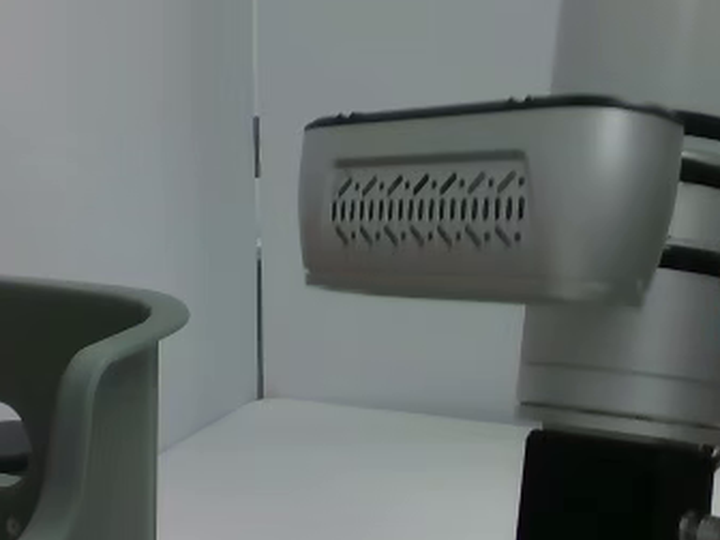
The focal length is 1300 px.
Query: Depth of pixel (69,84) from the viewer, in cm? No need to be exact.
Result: roughly 71 cm
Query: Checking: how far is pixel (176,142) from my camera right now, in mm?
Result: roughly 823 mm
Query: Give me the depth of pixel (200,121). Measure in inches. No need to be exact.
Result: roughly 33 in
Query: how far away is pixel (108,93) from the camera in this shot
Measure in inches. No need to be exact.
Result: roughly 29 in
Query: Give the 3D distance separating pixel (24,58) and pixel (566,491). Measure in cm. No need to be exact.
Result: roughly 43 cm
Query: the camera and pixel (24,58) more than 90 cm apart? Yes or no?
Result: no
